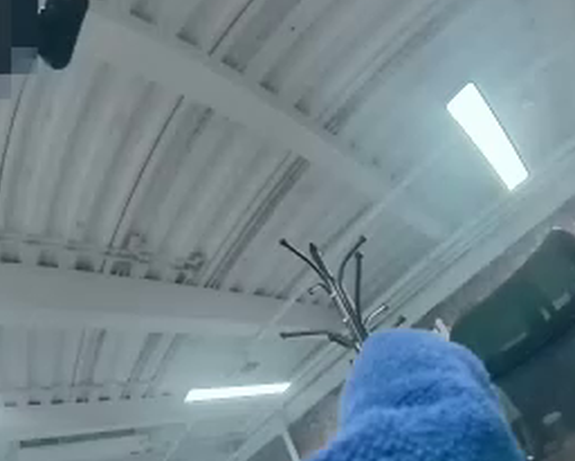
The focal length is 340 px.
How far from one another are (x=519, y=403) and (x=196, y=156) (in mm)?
2008

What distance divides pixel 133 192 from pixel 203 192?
0.407 meters

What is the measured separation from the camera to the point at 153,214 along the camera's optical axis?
2.233 m

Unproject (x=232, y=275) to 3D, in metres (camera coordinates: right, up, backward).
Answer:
(-0.451, -0.351, -2.864)

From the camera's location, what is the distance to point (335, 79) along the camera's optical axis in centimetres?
200.9

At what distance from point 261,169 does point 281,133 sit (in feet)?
1.269

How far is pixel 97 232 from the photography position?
214.6 cm

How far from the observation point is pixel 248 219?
2519 mm

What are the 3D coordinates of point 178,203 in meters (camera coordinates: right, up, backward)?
(-0.670, 0.180, -2.247)

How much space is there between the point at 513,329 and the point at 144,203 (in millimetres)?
2106

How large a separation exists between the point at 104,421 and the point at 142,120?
303.0cm

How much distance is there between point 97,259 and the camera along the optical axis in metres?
2.263

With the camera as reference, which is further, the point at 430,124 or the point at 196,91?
the point at 430,124

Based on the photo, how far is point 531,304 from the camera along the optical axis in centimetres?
48.4

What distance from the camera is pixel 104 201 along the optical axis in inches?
80.04

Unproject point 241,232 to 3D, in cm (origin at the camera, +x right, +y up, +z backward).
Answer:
(-32.9, -1.3, -258.7)

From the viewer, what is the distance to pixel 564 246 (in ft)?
1.408

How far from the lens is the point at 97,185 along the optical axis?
77.01 inches

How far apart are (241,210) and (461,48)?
172.8 cm
